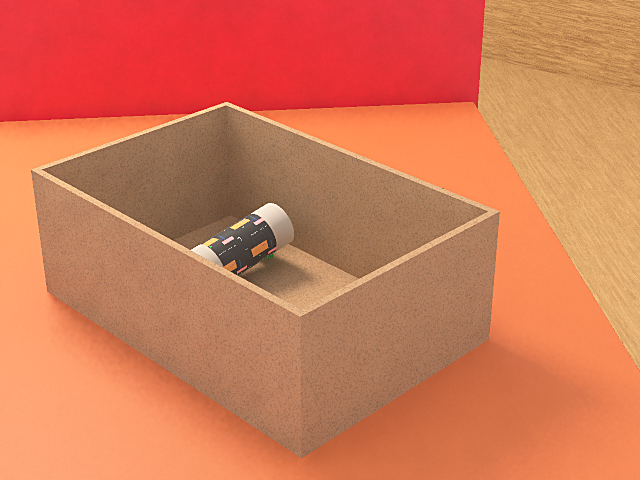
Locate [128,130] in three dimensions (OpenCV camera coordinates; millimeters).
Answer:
(-413, -236, 2470)

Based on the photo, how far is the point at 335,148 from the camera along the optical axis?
6.055ft

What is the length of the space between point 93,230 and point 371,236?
0.446 metres

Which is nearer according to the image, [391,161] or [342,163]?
[342,163]

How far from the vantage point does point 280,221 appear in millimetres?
1892

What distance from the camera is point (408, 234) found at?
5.863 feet

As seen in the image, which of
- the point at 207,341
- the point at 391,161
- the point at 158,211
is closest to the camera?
the point at 207,341

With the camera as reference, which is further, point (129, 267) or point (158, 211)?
point (158, 211)

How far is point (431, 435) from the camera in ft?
5.082

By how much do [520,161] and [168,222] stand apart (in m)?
2.816

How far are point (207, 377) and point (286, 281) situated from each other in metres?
0.335

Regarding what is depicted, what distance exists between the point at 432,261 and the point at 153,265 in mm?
390

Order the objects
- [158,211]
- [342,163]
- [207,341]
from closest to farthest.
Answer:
[207,341], [342,163], [158,211]

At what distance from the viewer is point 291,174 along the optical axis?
6.378 feet

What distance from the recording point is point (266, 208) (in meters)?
1.905

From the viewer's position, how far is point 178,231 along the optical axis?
2.031 meters

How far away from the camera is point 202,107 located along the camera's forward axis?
8.361ft

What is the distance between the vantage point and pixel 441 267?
159.0 centimetres

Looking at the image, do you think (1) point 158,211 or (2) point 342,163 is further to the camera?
(1) point 158,211

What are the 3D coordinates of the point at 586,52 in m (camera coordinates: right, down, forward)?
(1.240, -0.873, 5.334)

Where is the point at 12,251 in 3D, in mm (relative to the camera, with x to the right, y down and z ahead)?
(-536, 20, 1999)

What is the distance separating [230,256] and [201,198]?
9.59 inches

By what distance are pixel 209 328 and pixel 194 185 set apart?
51.3cm
